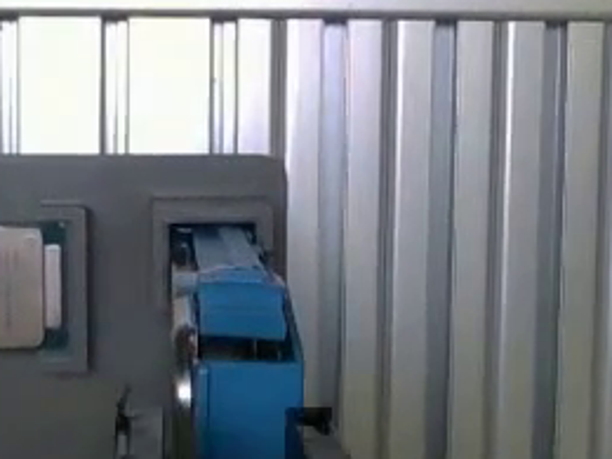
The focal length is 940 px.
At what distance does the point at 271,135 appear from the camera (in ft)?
1.123

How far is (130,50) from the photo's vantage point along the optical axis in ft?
1.084

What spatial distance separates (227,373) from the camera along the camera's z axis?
0.185m

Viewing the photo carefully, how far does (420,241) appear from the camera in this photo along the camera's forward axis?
0.354 m

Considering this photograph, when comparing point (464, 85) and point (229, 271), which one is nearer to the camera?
point (229, 271)

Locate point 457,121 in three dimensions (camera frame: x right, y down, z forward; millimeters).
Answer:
(55, -40, 354)

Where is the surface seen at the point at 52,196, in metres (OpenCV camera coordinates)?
(-0.089, -0.011, 0.321)

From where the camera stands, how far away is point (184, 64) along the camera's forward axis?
1.097 feet

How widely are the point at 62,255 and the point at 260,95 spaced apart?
9.2cm

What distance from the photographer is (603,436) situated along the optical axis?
1.223 feet

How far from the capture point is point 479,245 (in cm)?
35.9

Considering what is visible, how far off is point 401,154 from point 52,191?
0.418 ft

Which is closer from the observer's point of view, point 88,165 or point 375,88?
point 88,165

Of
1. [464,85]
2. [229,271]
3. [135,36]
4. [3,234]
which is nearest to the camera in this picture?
[229,271]

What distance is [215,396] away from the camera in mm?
185

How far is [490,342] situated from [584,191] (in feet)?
0.216

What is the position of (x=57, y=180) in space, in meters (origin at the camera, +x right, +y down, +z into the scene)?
(-0.088, -0.017, 0.322)

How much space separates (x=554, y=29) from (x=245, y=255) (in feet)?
0.589

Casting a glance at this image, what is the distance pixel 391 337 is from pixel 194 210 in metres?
0.089

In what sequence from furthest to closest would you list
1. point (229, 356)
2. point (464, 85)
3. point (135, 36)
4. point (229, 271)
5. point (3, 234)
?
point (464, 85) > point (135, 36) > point (3, 234) > point (229, 271) > point (229, 356)

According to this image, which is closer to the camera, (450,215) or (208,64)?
(208,64)

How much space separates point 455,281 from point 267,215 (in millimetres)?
76

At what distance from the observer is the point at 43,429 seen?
0.328 metres
